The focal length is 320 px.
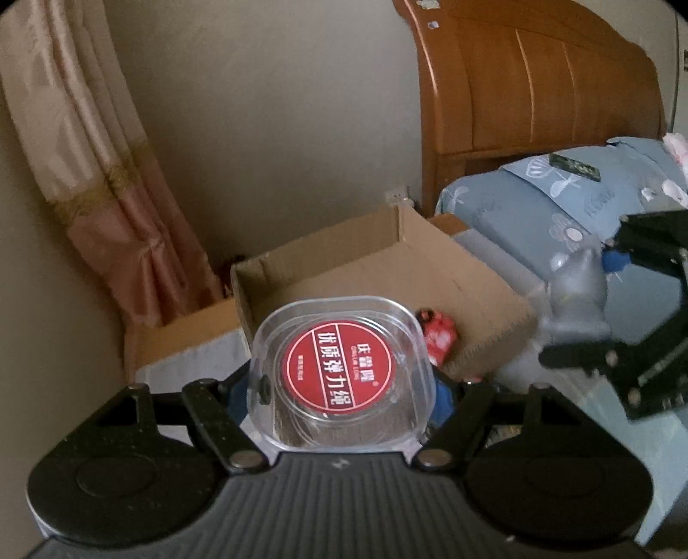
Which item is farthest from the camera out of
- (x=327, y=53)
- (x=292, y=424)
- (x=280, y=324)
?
(x=327, y=53)

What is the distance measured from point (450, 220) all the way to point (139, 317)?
25.73 inches

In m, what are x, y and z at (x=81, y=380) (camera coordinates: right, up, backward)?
(-0.466, -0.165, -0.415)

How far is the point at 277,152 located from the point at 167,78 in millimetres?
377

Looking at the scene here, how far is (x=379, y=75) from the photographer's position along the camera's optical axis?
75.6 cm

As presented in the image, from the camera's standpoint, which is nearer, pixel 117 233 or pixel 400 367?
pixel 400 367

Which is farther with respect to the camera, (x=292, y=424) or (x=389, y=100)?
(x=389, y=100)

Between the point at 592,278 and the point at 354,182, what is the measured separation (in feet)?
2.92

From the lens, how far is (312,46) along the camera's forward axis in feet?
2.15

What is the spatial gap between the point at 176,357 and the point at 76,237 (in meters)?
0.35

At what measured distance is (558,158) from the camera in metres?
0.69

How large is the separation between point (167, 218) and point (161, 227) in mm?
33

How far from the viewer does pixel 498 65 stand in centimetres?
65.5

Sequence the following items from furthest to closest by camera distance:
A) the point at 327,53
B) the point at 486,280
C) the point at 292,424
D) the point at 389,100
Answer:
1. the point at 389,100
2. the point at 327,53
3. the point at 486,280
4. the point at 292,424

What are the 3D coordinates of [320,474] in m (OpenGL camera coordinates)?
(-0.004, -0.035, -0.053)

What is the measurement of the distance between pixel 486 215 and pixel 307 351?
69.2 cm

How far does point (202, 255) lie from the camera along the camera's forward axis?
741mm

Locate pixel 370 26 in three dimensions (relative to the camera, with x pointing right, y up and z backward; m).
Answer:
(0.080, 0.709, -0.648)

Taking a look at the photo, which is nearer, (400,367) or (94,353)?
(400,367)

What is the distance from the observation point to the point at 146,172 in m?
0.54

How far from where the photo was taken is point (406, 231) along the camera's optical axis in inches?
17.53

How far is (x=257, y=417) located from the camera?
0.369ft

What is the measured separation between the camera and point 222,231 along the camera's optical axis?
0.92 metres
